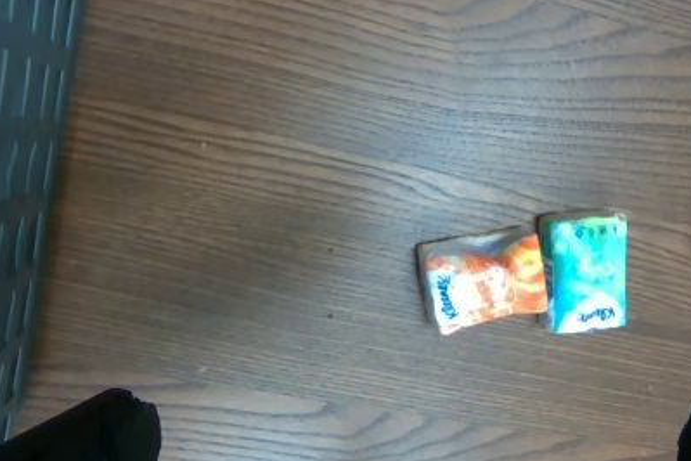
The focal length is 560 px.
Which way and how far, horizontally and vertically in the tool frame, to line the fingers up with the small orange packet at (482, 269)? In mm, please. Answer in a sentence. The in-plane displacement from the gripper axis to the small orange packet at (482, 269) amounts to 42 millimetres to the right and 102 millimetres down.
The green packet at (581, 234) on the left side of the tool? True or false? False.
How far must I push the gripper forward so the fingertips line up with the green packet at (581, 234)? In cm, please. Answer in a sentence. Depth-wise, along the approach, the green packet at (581, 234) lies in front of the fingers by 24.1 centimetres.
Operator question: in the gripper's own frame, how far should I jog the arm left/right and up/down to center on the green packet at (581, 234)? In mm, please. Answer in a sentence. Aligning the claw with the green packet at (581, 234) in the end effector's frame takes 104 millimetres to the right and 87 millimetres down.
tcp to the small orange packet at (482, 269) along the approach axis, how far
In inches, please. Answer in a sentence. The remaining forward travel before the fingers are even with the small orange packet at (482, 269) is 8.8 inches.
